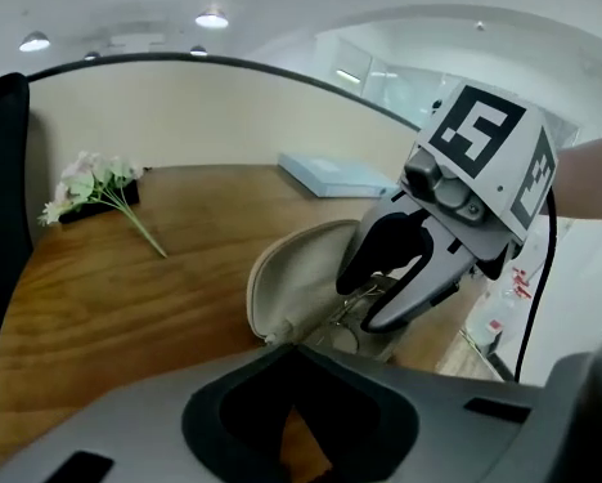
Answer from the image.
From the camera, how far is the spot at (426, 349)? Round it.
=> 0.20 m
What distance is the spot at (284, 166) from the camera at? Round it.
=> 0.57 m
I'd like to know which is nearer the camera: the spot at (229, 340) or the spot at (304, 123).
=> the spot at (229, 340)
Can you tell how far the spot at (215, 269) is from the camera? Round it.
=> 0.21 m
